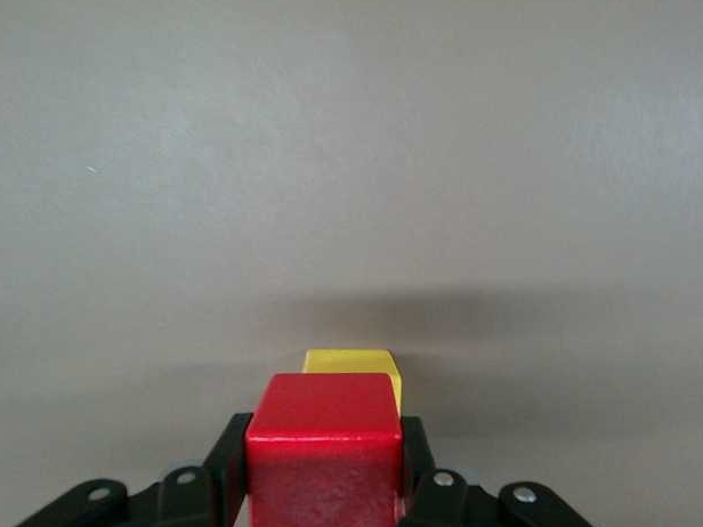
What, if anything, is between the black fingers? A red block
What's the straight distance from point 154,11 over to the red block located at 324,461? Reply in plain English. Close to 0.241 meters.
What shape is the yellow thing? It looks like a block with a flat face and straight edges.
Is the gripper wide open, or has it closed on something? It has closed on a red block.
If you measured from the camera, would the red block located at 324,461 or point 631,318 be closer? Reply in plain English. The red block located at 324,461, I think.
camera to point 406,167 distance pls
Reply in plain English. About 0.252 meters.
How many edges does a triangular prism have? A triangular prism has nine edges.
